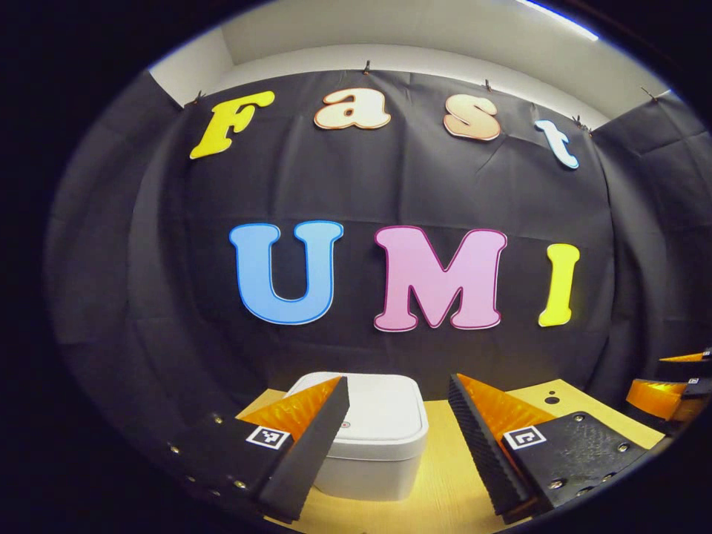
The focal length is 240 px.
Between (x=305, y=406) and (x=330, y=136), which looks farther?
(x=330, y=136)

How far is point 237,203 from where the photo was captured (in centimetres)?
64.6

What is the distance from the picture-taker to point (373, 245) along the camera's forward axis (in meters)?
0.620

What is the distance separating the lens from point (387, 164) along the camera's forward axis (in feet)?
2.020

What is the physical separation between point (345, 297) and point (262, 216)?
35.1 cm

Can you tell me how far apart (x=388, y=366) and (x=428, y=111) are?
3.026 ft

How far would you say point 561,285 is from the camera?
20.93 inches

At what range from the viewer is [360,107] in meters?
0.633

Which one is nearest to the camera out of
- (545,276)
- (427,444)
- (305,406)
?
(305,406)

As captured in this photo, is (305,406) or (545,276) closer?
(305,406)

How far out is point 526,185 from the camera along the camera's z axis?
0.551 m

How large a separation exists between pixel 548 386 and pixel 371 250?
0.847m

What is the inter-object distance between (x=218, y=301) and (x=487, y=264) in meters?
0.824

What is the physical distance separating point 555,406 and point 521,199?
30.50 inches

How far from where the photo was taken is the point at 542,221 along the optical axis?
0.542 metres

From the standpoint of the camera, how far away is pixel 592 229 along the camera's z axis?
504 mm

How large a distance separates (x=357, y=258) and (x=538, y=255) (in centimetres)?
52.9

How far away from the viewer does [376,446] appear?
0.193 m

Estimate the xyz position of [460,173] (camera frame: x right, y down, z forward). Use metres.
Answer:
(0.289, -0.312, 0.585)

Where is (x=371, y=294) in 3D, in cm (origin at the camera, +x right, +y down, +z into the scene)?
(3.9, 8.1, 62.3)

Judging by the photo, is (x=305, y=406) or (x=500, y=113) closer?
(x=305, y=406)

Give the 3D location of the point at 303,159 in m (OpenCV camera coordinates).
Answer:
(-0.170, -0.363, 0.634)

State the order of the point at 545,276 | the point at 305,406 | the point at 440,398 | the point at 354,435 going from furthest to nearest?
the point at 440,398
the point at 545,276
the point at 354,435
the point at 305,406
